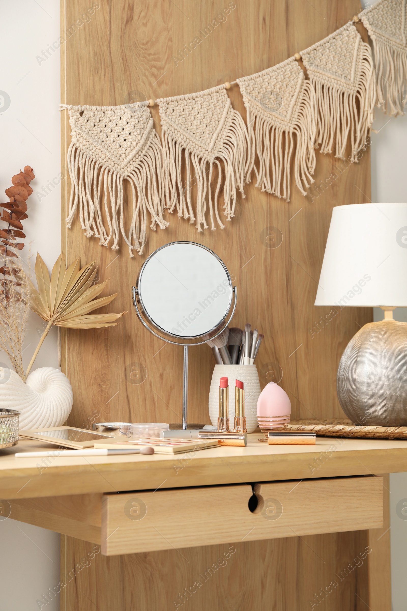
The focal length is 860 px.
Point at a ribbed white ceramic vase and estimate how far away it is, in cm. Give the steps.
Position in the image: (249, 392)
Edges: (233, 365), (248, 432)
Size in the image = √((248 − 233)² + (432 − 365)²) = 69 px
Actual size ≈ 11.9 cm
Depth = focal length × actual size ÷ size in the image = 860 × 11.9 ÷ 69 = 148.3 cm
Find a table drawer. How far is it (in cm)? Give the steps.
Position in the image: (235, 512)
Edges: (101, 527), (382, 500)
Size in the image = √((382 − 101)² + (527 − 500)²) = 282 px
Actual size ≈ 38.1 cm
Depth = focal length × actual size ÷ size in the image = 860 × 38.1 ÷ 282 = 116.2 cm
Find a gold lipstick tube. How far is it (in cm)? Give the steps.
Position in the image: (239, 411)
Edges: (237, 386), (240, 432)
Size in the image = √((240 − 237)² + (432 − 386)²) = 46 px
Actual size ≈ 7.1 cm
Depth = focal length × actual size ÷ size in the image = 860 × 7.1 ÷ 46 = 132.7 cm
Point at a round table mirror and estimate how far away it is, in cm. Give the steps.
Position in the image: (184, 297)
Edges: (180, 242), (185, 427)
Size in the image = √((185 − 180)² + (427 − 242)²) = 185 px
Actual size ≈ 31.3 cm
Depth = focal length × actual size ÷ size in the image = 860 × 31.3 ÷ 185 = 145.5 cm
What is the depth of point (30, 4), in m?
1.545
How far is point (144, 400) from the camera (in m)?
1.536
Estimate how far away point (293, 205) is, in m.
1.683
